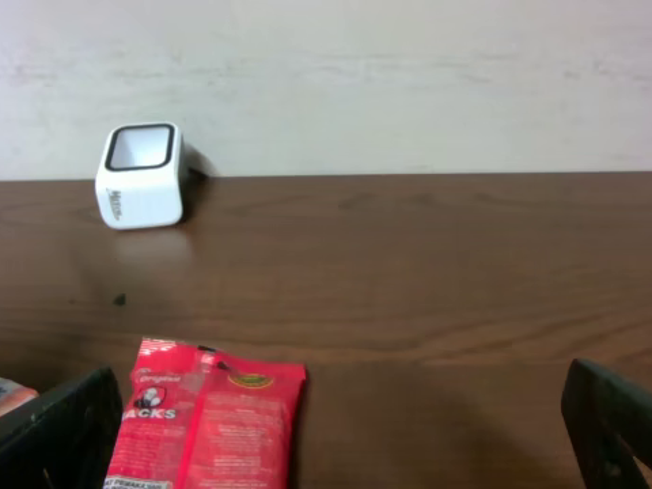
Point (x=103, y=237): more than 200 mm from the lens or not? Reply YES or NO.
YES.
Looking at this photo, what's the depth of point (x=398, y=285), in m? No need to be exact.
Point (x=398, y=285) sits about 0.39 m away.
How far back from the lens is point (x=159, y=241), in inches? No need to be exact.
19 in.
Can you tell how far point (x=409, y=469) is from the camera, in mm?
Roughly 249 mm from the viewpoint.
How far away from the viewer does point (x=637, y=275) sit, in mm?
Depth: 395 mm.
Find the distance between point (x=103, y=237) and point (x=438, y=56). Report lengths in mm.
The distance is about 441 mm.
